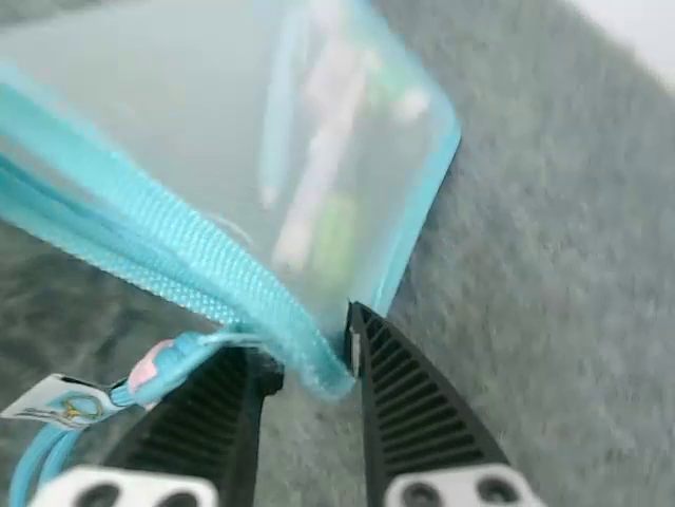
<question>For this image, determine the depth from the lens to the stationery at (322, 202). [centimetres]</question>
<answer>21.6</answer>
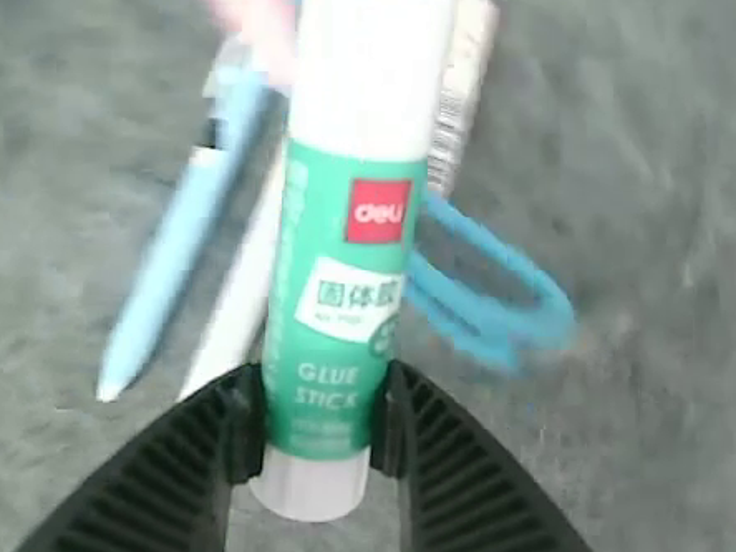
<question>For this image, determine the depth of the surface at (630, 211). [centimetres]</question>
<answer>22.3</answer>
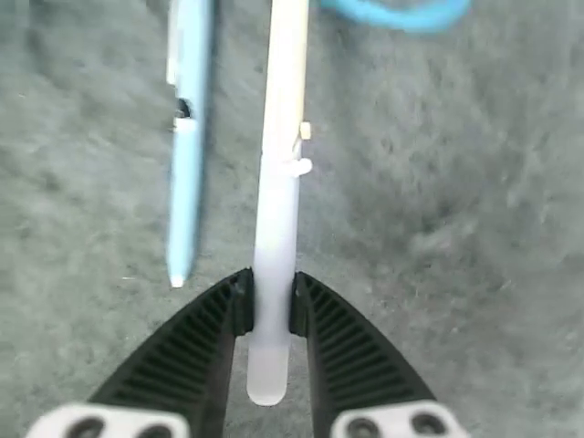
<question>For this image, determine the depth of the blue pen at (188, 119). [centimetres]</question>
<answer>17.4</answer>
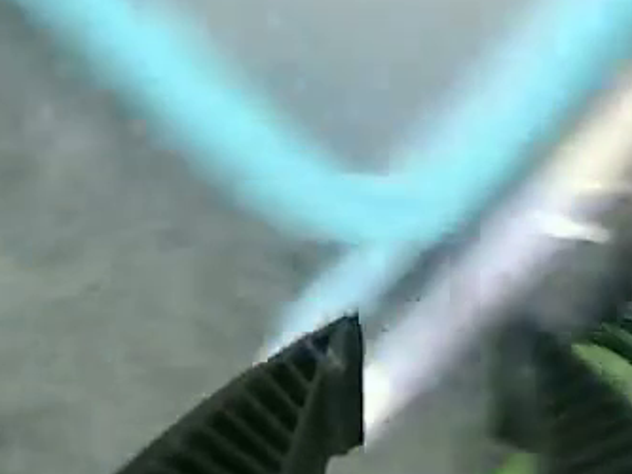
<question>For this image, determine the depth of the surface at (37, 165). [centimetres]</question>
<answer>17.4</answer>
